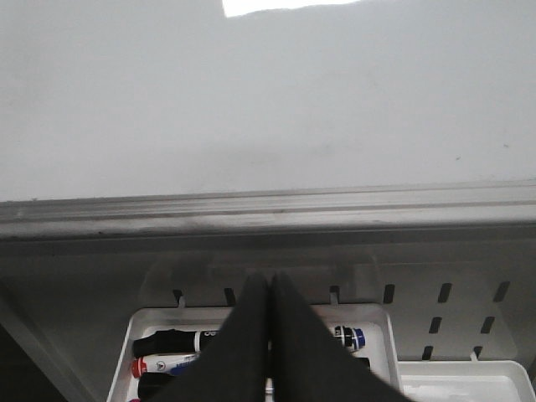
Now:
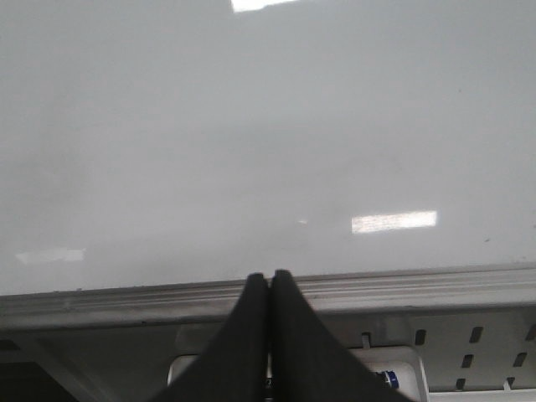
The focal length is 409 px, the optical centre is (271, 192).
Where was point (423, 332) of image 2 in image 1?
[391, 287]
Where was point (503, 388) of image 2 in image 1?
[470, 359]
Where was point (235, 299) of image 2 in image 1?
[199, 212]
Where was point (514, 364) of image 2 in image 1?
[482, 331]
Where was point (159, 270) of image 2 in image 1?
[121, 181]
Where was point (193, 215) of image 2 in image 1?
[160, 125]
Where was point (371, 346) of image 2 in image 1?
[339, 302]
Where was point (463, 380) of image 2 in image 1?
[431, 348]
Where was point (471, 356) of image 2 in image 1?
[439, 319]
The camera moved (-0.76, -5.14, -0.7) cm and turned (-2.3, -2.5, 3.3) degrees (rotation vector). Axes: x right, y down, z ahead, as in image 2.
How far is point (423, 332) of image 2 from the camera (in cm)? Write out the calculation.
Match in image 1: (391, 287)
Lens distortion: small
Without the rotation = (391, 287) rotated by (2.3, 2.5, -3.3) degrees = (414, 263)
Parallax in y = 263 − 332 = -69 px
Pixels from centre = 263 − 192 = 71 px
Depth = (focal length × move down − pixels from centre × move ahead) / parallax = (409 × (-5.14) − 71 × (-0.7)) / (-69) = (-2102.26 − (-49.7)) / (-69) = -2052.56 / (-69) = 29.7 cm
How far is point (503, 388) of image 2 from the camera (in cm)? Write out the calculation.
Match in image 1: (470, 359)
Lens distortion: small
Without the rotation = (470, 359) rotated by (2.3, 2.5, -3.3) degrees = (498, 331)
Parallax in y = 331 − 388 = -57 px
Pixels from centre = 331 − 192 = 139 px
Depth = (focal length × move down − pixels from centre × move ahead) / parallax = (409 × (-5.14) − 139 × (-0.7)) / (-57) = (-2102.26 − (-97.3)) / (-57) = -2004.96 / (-57) = 35.2 cm
